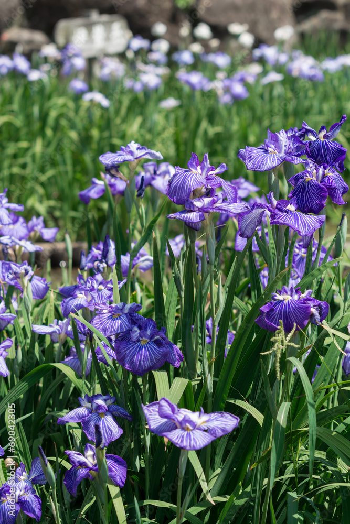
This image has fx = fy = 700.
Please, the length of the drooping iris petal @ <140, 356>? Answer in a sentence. The span of the drooping iris petal @ <140, 356> along its longest direction is 83 mm.
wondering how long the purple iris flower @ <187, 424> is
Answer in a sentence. In the real world, the longest dimension of the purple iris flower @ <187, 424> is about 129 mm.
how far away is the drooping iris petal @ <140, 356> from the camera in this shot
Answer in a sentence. From where the picture was taken, the drooping iris petal @ <140, 356> is about 1131 mm away.
